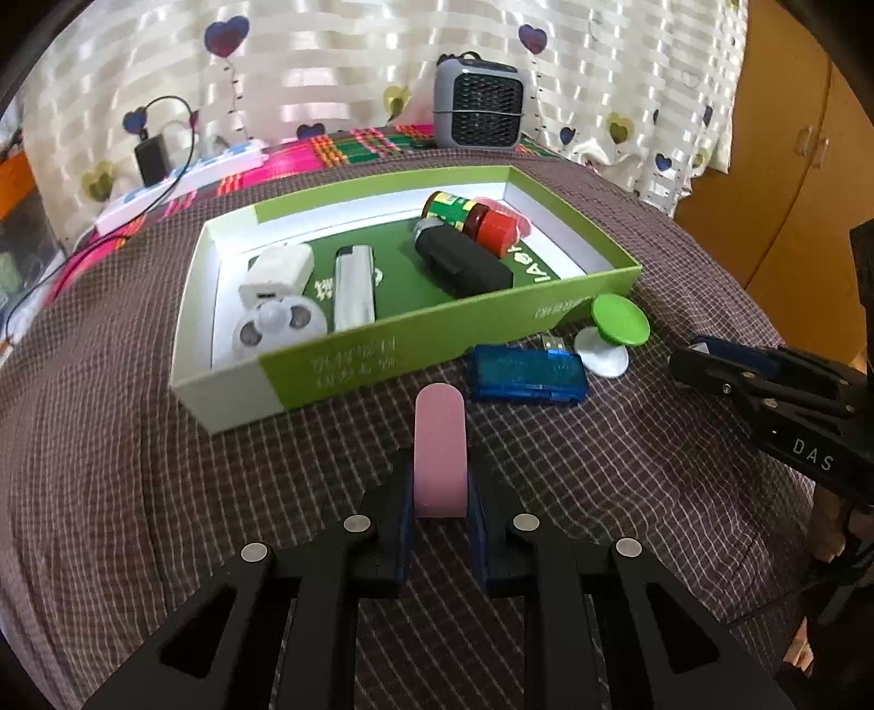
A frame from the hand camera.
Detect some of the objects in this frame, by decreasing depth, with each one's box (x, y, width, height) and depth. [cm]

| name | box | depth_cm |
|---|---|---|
| white power strip | [95, 139, 172, 97] | 30.4 |
| gray portable heater | [434, 55, 91, 94] | 30.1 |
| green and white box | [170, 166, 471, 267] | 21.5 |
| brown bottle with red cap | [422, 191, 96, 67] | 18.7 |
| silver lighter | [333, 245, 42, 87] | 16.5 |
| white round plastic object | [574, 327, 55, 51] | 16.2 |
| green plastic knob | [592, 294, 59, 53] | 14.5 |
| blue plastic card reader | [470, 345, 119, 58] | 14.1 |
| white round plastic object | [232, 295, 96, 65] | 13.5 |

